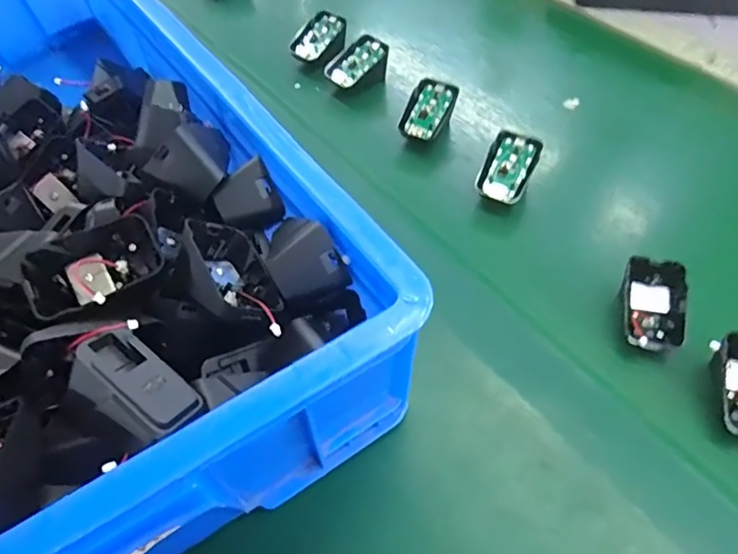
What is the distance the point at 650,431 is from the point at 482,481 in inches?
5.18

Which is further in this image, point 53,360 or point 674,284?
point 674,284

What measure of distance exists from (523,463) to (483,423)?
3.6 cm

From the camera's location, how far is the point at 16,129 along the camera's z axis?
48.4cm

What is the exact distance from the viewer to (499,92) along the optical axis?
87.4 cm

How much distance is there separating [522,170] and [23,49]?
594 mm

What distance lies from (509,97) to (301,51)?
37.3 cm

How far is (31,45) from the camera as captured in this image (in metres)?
0.66

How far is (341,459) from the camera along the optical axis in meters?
0.37

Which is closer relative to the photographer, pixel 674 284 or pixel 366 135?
pixel 674 284

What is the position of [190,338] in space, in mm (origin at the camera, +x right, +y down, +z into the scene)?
(-103, 35, 322)

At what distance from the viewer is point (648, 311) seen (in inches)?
16.84

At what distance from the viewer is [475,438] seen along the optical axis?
1.258ft

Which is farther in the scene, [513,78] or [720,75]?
[513,78]

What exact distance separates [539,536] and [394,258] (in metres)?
0.20

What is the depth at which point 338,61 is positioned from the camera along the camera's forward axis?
24.68 inches

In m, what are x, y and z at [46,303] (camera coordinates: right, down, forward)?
(-0.170, 0.014, 0.295)

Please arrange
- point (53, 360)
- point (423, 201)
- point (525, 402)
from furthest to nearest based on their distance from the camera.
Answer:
point (423, 201) → point (525, 402) → point (53, 360)

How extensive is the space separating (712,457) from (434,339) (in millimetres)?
211

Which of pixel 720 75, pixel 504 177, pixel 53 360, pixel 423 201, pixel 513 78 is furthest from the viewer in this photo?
pixel 513 78

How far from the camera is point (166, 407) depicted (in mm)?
266

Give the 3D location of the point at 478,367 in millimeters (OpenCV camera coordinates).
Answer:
(79, 65, 405)

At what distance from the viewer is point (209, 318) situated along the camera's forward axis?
0.33m
